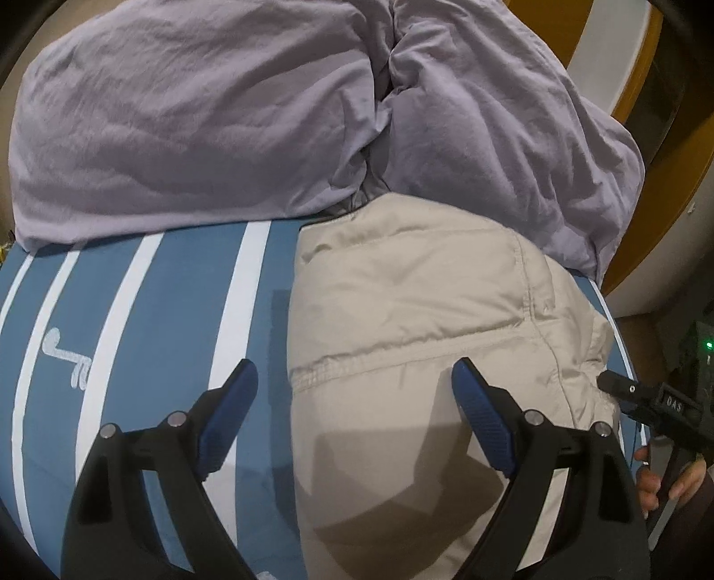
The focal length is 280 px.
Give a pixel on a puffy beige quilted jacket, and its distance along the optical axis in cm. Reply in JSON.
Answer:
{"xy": [414, 321], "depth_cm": 13.1}

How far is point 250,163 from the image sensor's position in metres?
0.242

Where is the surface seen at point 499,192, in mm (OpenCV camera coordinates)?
(171, -117, 277)

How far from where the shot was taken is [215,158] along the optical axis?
0.223 m

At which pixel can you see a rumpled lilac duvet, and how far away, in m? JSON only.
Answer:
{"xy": [201, 111], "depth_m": 0.183}

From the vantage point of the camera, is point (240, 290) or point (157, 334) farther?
point (240, 290)

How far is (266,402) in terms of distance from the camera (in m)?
0.193

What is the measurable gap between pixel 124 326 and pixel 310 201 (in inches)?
9.75

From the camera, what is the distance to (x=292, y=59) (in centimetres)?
19.2

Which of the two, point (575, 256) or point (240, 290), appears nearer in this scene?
point (240, 290)

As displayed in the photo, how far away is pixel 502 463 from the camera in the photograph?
62 millimetres

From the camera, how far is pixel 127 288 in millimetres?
211

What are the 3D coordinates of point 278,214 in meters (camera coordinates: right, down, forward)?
(-0.090, -0.091, 0.304)

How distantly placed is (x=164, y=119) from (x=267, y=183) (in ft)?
0.450

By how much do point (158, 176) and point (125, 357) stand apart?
0.184 meters

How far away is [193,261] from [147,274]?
56mm

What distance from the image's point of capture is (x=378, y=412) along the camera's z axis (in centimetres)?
10.8

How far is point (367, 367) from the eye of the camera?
0.121 metres

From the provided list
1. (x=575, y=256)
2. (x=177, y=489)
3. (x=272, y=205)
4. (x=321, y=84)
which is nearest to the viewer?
(x=177, y=489)
